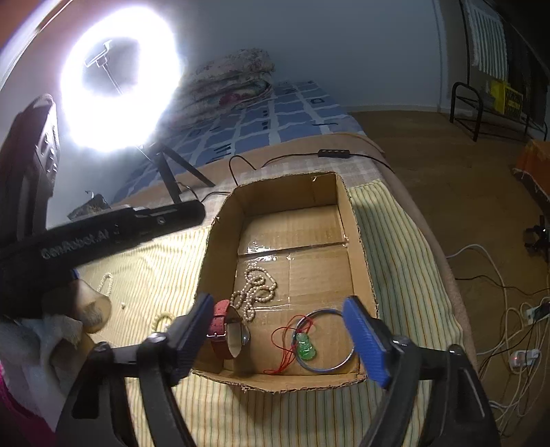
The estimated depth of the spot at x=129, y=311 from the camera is 297 millimeters.
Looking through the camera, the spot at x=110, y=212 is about 69 millimeters away.
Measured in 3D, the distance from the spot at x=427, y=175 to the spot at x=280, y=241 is 907 millimeters.
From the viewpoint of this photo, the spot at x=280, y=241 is 300 millimeters away.
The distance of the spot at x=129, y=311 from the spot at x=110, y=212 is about 332 millimeters.
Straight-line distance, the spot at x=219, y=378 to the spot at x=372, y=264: 214 millimeters.
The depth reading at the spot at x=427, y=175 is 780 millimeters.
